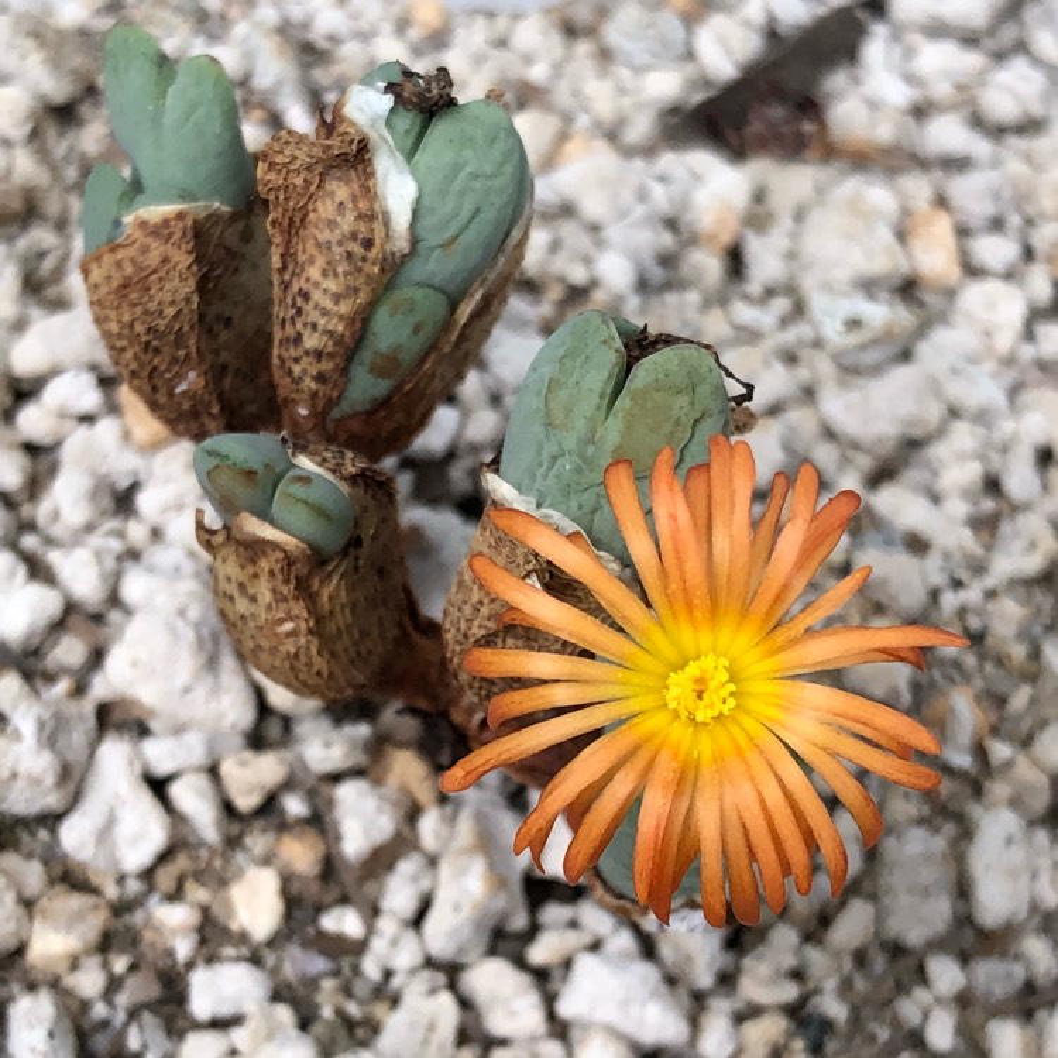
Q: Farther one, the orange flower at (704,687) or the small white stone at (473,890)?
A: small white stone
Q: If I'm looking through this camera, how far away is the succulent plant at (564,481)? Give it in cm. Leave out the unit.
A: 9.7
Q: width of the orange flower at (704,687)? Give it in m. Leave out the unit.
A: 0.025
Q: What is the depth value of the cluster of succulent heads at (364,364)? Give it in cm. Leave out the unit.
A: 10.6
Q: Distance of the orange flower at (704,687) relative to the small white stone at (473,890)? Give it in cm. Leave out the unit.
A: 2.8
